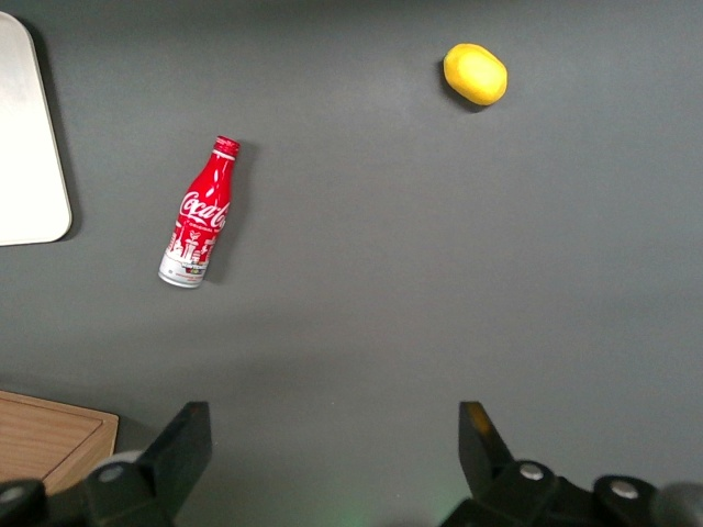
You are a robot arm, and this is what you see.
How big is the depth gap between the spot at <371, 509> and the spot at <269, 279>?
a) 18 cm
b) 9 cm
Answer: b) 9 cm
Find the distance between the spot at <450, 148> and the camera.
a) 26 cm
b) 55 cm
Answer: b) 55 cm
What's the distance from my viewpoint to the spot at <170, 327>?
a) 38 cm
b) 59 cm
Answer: b) 59 cm
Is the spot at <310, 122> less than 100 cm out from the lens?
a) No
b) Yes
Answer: b) Yes
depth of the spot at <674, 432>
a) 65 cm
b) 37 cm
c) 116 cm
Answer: a) 65 cm
